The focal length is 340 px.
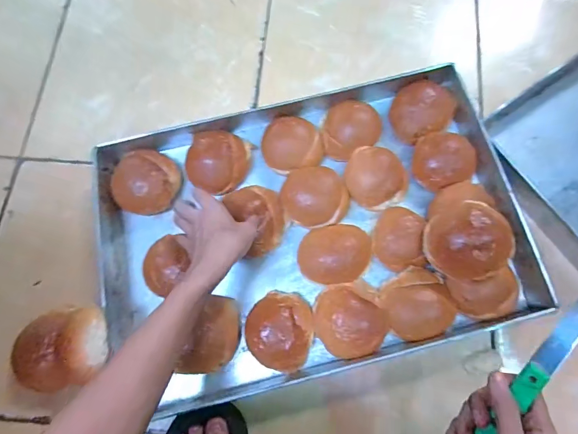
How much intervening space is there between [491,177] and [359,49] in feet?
1.119

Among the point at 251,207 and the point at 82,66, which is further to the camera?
the point at 82,66

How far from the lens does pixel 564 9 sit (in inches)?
24.17

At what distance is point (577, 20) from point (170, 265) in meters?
0.841

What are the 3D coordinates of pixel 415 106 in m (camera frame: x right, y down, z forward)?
(0.207, -0.178, 0.545)

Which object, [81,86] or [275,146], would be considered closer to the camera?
[275,146]

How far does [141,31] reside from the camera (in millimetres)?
661

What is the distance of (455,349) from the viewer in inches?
19.62

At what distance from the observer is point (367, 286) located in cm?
51.2

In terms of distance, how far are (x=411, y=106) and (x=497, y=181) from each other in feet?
0.586

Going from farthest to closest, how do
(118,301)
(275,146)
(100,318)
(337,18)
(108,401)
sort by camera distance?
(337,18) > (275,146) > (118,301) > (100,318) > (108,401)

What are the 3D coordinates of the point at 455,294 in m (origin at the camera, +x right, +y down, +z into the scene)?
(0.240, 0.111, 0.479)

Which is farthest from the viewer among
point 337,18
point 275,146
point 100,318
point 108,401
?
point 337,18

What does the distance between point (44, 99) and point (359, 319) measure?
2.227ft

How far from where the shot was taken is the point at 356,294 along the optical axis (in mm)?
493

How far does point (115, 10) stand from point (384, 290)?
71.3 cm

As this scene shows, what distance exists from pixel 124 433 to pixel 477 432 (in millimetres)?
318

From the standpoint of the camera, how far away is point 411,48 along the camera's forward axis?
632 millimetres

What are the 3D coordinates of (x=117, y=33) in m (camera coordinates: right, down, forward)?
(-0.321, -0.347, 0.671)

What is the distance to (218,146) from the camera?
0.547 metres

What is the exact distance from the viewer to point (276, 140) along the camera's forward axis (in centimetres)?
57.7

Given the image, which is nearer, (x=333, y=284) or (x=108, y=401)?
(x=108, y=401)

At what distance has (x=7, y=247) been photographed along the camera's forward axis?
0.585 metres
